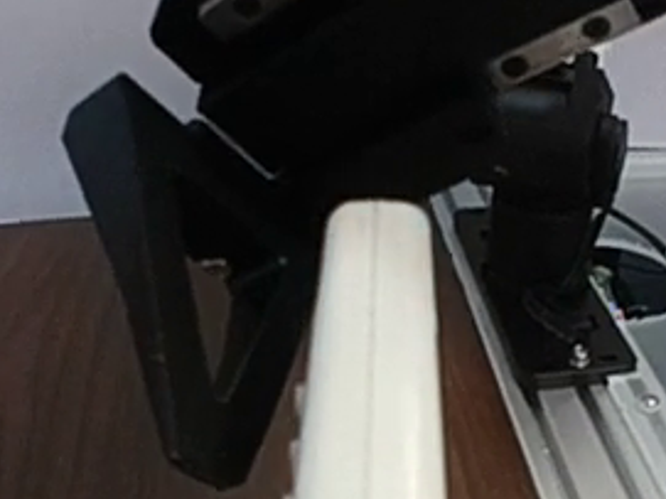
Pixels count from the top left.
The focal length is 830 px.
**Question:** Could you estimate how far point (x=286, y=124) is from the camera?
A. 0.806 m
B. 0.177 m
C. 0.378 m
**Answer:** B

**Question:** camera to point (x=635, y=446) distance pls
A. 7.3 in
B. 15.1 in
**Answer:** B

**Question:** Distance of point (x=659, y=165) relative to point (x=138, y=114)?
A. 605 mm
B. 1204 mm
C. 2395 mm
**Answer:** A

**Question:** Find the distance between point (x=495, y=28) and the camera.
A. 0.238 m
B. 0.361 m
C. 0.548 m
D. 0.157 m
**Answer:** D

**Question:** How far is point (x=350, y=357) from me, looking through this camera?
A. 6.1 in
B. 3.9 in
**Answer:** B

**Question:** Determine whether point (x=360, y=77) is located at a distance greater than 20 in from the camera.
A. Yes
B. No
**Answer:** B

